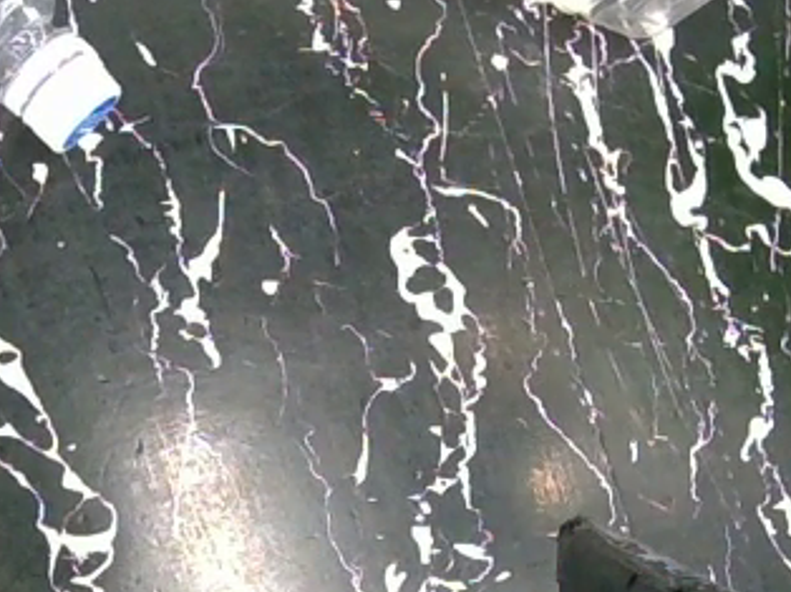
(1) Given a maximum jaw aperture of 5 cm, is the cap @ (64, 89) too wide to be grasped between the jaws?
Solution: No
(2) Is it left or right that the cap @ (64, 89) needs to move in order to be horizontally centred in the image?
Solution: Right
